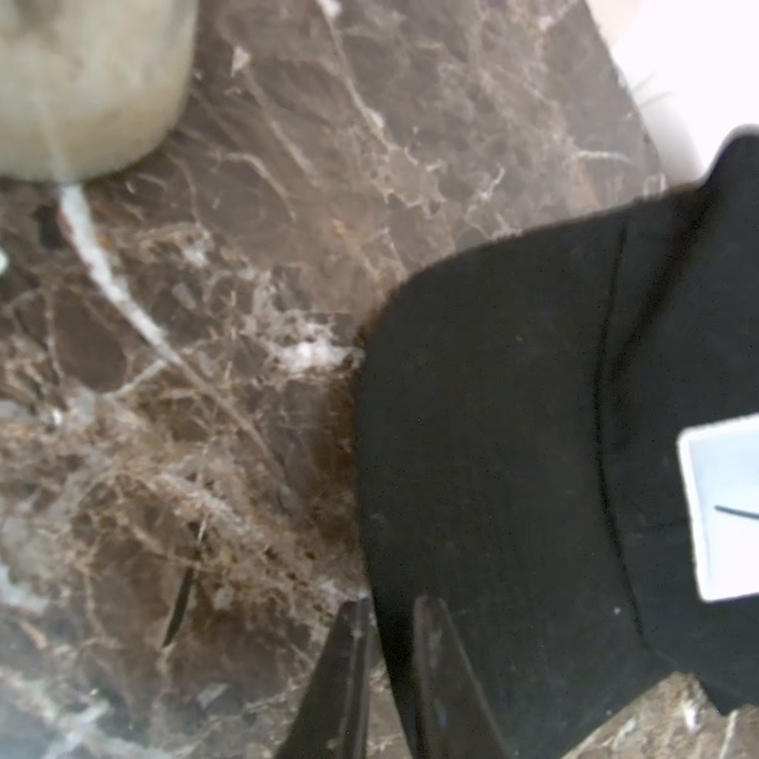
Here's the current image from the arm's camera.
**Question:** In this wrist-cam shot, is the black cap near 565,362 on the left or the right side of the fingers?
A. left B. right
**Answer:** B

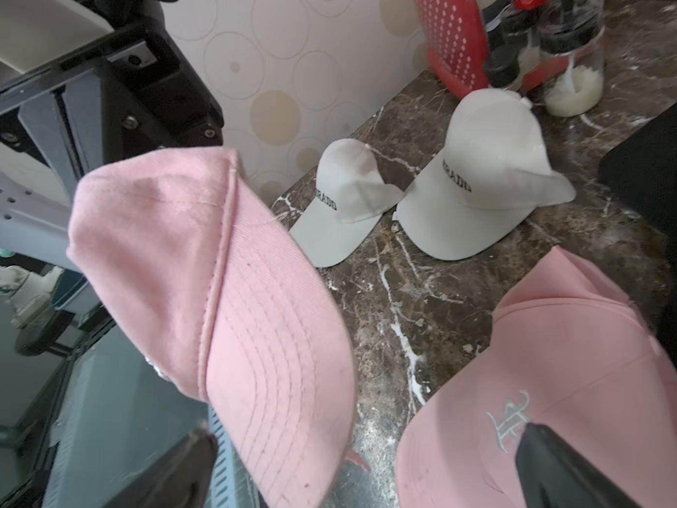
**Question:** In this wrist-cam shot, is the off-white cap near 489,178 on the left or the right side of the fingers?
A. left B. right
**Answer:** B

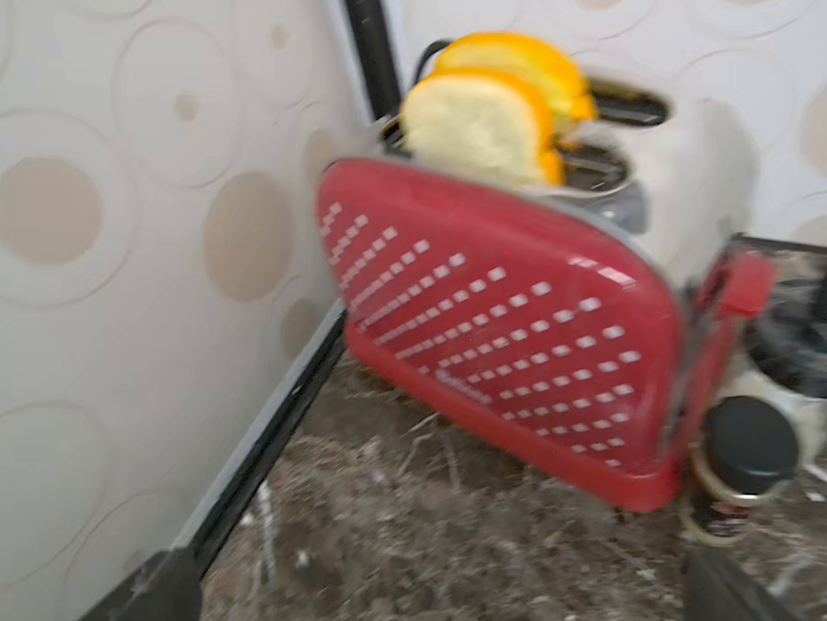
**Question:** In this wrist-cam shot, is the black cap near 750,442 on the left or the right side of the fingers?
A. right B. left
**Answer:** A

